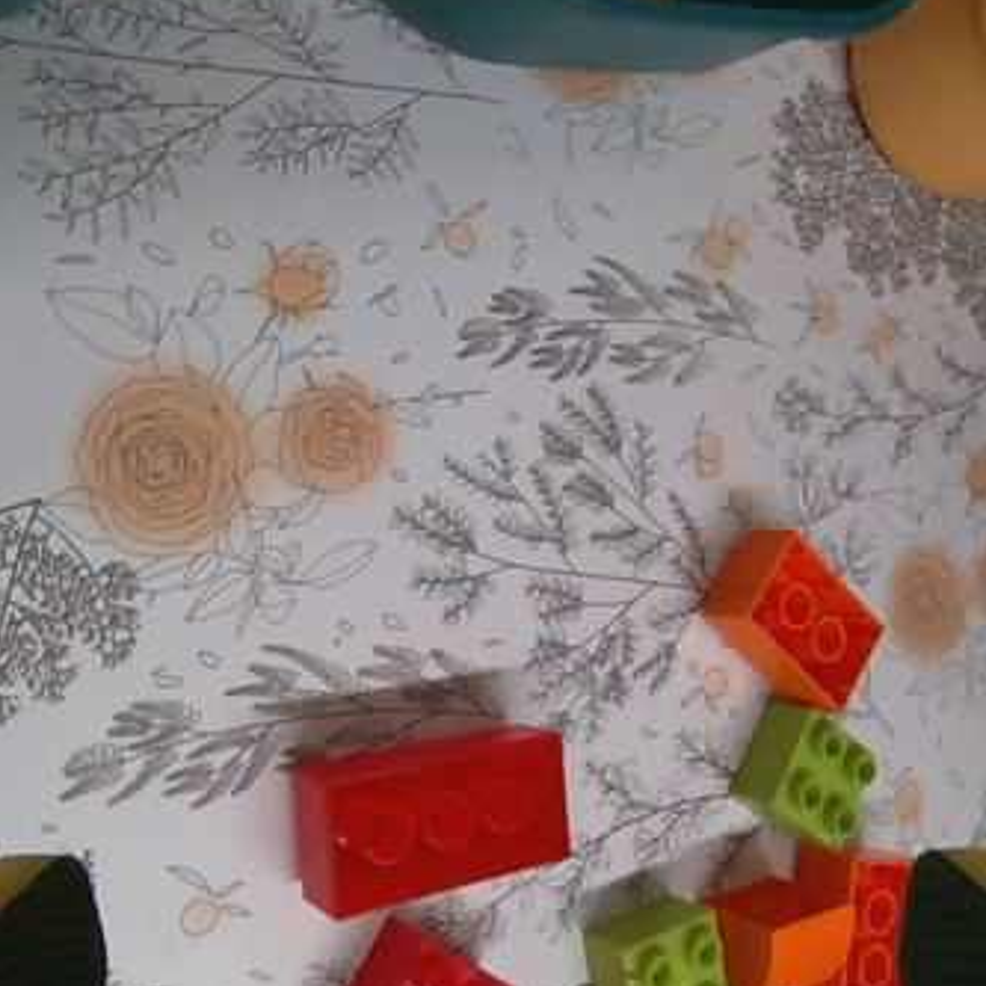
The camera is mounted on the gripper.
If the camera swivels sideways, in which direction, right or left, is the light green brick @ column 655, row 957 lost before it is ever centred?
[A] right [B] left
[B]
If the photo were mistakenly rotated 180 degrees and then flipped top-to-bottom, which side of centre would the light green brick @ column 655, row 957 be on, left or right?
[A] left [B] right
[A]
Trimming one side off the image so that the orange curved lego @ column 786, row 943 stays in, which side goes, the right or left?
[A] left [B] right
[A]
